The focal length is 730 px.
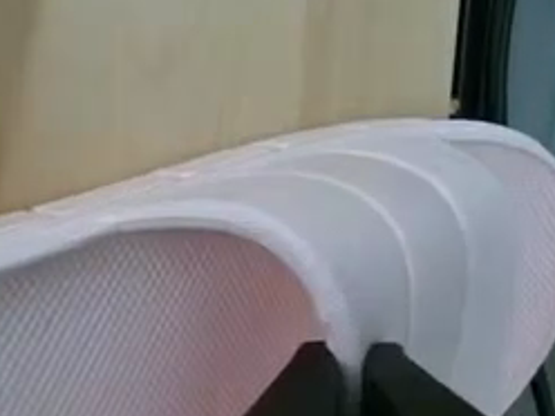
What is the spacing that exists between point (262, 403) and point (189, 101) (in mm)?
107

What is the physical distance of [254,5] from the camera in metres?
0.181

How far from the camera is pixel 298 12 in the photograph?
189 millimetres

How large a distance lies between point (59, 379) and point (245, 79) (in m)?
0.090

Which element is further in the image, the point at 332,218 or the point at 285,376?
the point at 332,218

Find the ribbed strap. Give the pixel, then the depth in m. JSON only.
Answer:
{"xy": [457, 238], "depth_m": 0.143}

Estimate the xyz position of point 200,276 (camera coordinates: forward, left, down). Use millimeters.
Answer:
(131, 14, 12)

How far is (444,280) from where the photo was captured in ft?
0.450

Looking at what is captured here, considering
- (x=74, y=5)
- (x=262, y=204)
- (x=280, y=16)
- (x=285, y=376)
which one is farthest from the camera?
(x=280, y=16)

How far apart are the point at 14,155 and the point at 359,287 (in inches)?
3.25

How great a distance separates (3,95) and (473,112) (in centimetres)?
14.6

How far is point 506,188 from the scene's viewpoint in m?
0.166

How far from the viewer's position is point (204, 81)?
0.177 metres

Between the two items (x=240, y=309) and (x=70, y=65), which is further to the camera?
(x=70, y=65)

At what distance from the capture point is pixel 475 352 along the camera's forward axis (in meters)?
0.152

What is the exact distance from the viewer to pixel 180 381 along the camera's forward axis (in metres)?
0.133

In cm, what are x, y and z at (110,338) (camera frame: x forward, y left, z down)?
(12.7, 2.9, 2.3)

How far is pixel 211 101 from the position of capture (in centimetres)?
17.9
